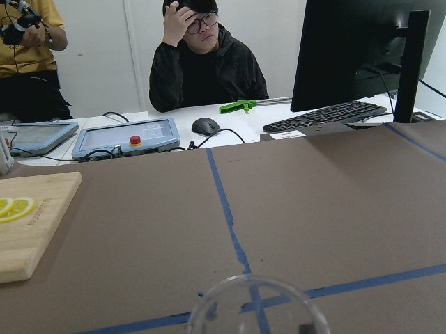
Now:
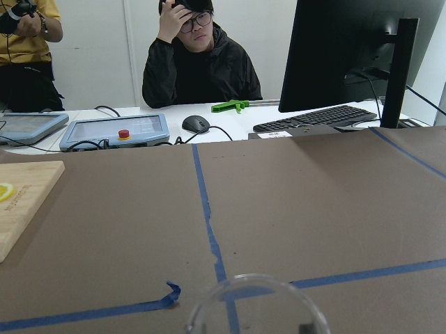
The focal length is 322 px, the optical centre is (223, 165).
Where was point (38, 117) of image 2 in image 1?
[48, 127]
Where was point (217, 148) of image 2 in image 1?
[232, 152]
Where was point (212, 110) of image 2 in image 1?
[220, 112]
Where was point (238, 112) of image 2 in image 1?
[246, 112]
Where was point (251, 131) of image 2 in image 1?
[262, 131]
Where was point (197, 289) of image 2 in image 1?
[228, 298]
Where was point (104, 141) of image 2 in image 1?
[118, 149]
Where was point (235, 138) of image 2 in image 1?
[247, 140]
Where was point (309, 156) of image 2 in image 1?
[326, 156]
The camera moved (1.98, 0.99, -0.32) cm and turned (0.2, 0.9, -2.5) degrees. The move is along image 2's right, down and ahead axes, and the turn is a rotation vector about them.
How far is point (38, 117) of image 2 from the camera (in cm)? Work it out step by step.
Same point in image 1: (48, 127)
Lens distortion: small
Corrected for the turn = (48, 127) rotated by (-0.2, -0.9, 2.5) degrees = (43, 120)
Disparity in x = 43 - 38 = 5 px, too small to triangulate
Depth: about 107.7 cm
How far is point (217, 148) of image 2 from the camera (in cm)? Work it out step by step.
Same point in image 1: (232, 152)
Lens distortion: small
Corrected for the turn = (232, 152) rotated by (-0.2, -0.9, 2.5) degrees = (227, 153)
Disparity in x = 227 - 217 = 10 px
Pixels from centre = 227 - 223 = 4 px
Depth = (focal length * move right - pixels from centre * move ahead) / disparity = (322 * 1.98 - 4 * (-0.32)) / 10 = (637.56 - (-1.28)) / 10 = 638.84 / 10 = 63.9 cm
